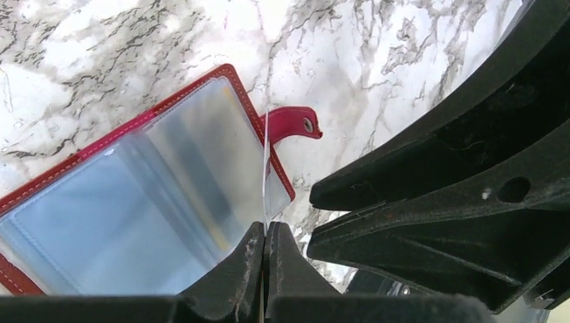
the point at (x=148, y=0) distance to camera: 204 mm.
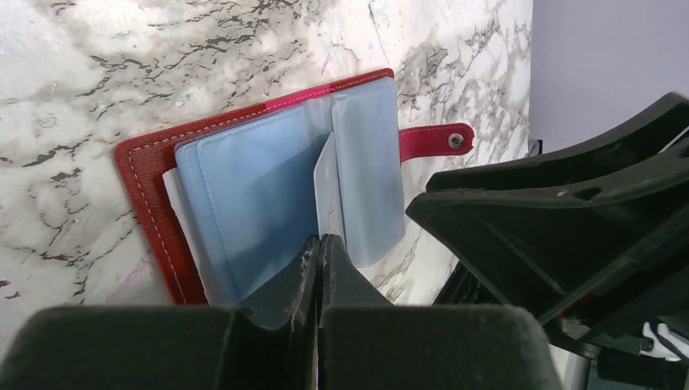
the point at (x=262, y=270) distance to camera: 149 mm.
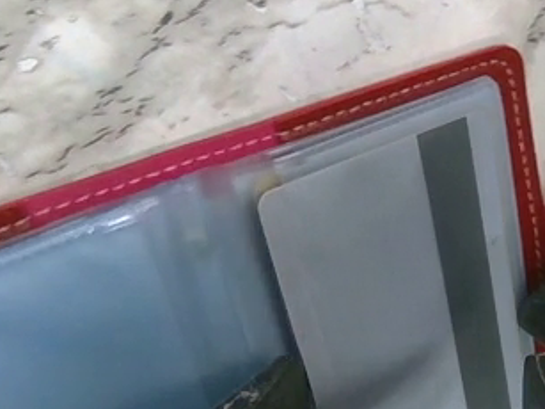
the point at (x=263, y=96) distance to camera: 146 mm.
